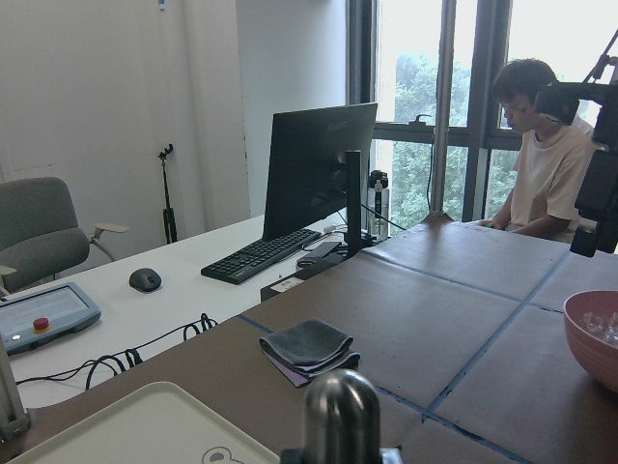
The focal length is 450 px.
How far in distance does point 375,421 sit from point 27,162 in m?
2.58

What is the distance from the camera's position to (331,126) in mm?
1208

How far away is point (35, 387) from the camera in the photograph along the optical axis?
81.8 cm

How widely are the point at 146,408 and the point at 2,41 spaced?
2208 millimetres

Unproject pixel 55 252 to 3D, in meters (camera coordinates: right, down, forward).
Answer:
(-1.106, 0.079, 1.954)

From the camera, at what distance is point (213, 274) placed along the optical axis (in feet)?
4.12

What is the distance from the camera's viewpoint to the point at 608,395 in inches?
24.50

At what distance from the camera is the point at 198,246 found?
4.858ft

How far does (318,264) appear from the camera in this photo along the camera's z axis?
1.21 meters

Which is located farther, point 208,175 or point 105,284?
point 208,175

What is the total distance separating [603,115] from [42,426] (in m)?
0.75

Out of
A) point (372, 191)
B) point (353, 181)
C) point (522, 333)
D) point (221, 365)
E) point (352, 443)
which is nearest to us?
point (352, 443)

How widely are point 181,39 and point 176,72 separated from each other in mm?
182

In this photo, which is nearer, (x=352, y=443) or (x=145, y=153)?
(x=352, y=443)

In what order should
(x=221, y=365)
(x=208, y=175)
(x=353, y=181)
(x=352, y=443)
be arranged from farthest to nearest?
(x=208, y=175)
(x=353, y=181)
(x=221, y=365)
(x=352, y=443)

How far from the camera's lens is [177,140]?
2.62 m

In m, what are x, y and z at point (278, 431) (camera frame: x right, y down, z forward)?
(-0.040, 0.253, 0.577)

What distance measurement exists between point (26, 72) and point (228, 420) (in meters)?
2.27

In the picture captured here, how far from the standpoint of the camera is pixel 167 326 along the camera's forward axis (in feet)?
3.33

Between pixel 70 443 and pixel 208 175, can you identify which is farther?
pixel 208 175

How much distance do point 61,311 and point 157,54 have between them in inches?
75.18

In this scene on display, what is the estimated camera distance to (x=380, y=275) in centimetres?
101.6

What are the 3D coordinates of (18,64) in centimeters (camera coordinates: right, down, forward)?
(-139.6, -81.8, 214.4)
